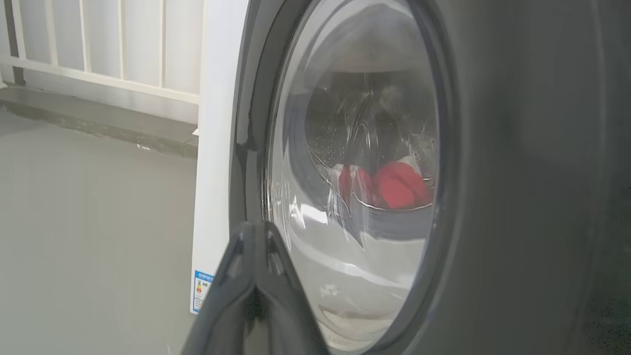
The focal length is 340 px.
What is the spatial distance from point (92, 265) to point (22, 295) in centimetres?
14.1

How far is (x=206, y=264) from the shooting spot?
58.8 centimetres

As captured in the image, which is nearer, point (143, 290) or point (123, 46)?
point (143, 290)

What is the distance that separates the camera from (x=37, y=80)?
1.12 metres

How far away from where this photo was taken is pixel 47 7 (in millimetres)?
983

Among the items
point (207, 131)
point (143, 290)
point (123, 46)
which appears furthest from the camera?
point (123, 46)

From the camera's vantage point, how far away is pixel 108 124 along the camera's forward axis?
1.11 m

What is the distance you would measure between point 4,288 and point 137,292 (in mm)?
264

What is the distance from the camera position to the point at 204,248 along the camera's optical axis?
57.3 centimetres

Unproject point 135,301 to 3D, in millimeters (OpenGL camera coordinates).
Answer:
(-369, -257, -654)

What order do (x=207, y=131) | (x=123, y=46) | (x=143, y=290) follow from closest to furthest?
(x=207, y=131) → (x=143, y=290) → (x=123, y=46)

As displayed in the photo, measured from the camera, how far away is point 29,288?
2.004 ft

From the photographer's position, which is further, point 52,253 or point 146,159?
point 146,159

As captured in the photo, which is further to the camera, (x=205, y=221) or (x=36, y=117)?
(x=36, y=117)

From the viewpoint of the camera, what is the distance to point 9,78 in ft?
3.62

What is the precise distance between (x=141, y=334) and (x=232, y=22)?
567 mm

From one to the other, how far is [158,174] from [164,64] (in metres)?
0.37

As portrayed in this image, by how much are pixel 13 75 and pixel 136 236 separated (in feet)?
3.00

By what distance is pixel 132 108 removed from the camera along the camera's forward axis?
3.873 ft

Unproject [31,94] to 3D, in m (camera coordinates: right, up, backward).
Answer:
(-1.085, 0.317, -1.134)

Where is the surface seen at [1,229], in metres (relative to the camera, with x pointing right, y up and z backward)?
(-0.779, -0.132, -0.729)

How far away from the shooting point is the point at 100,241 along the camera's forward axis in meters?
0.77

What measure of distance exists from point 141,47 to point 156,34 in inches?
2.88
